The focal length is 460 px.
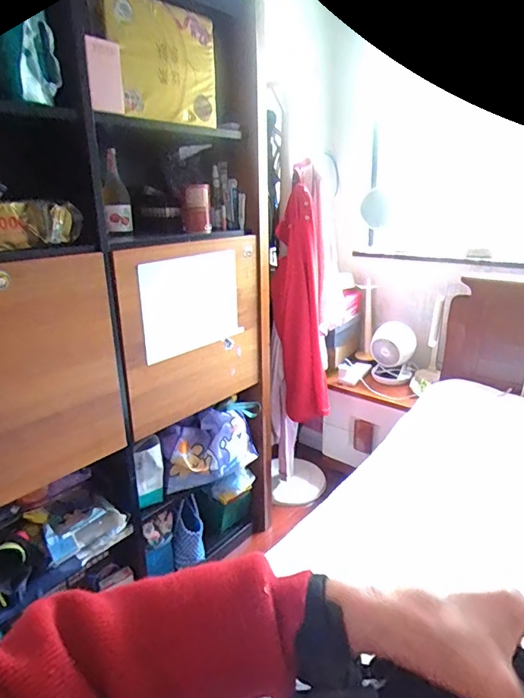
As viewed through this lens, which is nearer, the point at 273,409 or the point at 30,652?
the point at 30,652

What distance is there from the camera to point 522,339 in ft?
6.91

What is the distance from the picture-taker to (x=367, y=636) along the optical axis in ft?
0.87

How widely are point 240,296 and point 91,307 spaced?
612 millimetres

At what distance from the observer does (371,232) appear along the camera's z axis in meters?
2.75

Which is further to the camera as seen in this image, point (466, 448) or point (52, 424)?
point (466, 448)

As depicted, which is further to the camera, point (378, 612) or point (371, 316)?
point (371, 316)

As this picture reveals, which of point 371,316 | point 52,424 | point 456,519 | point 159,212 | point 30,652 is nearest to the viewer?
point 30,652

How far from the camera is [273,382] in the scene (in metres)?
2.18

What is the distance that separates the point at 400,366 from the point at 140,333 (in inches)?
60.34

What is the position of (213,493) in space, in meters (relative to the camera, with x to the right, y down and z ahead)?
(-0.208, 0.615, 1.950)

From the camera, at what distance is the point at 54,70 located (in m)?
1.02

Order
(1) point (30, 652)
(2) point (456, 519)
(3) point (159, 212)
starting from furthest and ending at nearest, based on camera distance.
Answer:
(3) point (159, 212) → (2) point (456, 519) → (1) point (30, 652)

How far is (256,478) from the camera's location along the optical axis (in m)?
2.07

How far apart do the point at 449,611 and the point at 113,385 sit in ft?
3.92

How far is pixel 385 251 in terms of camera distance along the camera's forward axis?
2.69 metres

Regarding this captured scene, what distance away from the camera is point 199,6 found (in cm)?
136.1

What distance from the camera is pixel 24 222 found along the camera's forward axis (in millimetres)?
1113

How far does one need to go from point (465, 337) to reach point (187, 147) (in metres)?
1.57

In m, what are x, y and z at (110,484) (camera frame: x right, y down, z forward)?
(-0.506, 0.453, 1.531)

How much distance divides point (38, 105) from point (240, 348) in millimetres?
1013

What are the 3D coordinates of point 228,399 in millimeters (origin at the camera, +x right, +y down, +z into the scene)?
(-130, 199, 1804)

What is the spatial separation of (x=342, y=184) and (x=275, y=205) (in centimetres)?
80.9
